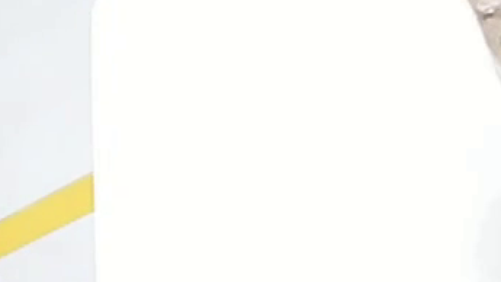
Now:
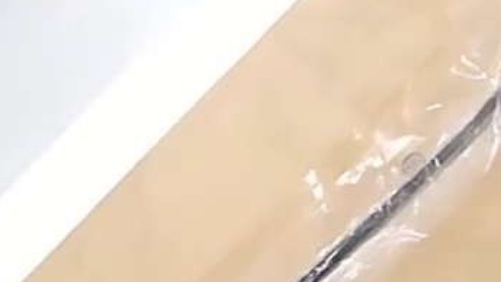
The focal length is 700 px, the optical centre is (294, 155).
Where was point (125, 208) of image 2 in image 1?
out of view
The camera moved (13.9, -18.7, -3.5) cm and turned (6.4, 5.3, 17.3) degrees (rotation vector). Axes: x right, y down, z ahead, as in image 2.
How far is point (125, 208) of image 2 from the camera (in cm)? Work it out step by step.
In image 1: out of view, so can't triangulate
Estimated depth ≈ 30.9 cm
